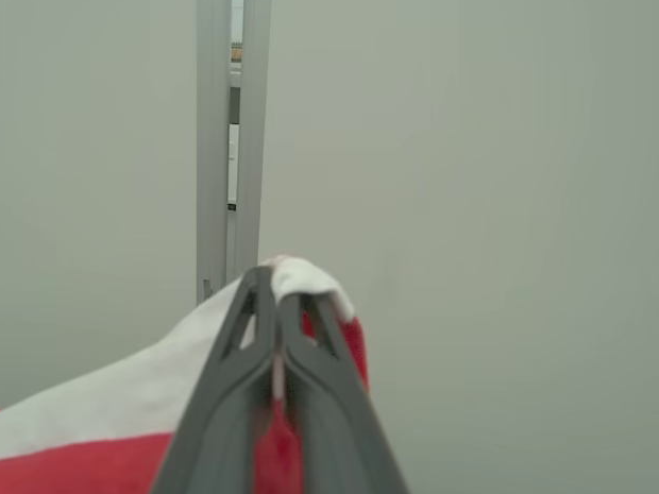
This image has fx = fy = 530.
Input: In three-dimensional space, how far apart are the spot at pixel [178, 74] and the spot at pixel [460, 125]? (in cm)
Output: 32.7 cm
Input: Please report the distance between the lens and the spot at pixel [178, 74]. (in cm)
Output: 60.4 cm
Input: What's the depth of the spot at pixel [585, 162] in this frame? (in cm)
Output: 57.2 cm
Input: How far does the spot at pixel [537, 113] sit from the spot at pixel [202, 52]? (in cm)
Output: 36.9 cm
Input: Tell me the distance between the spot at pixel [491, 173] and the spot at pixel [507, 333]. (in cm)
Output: 18.5 cm
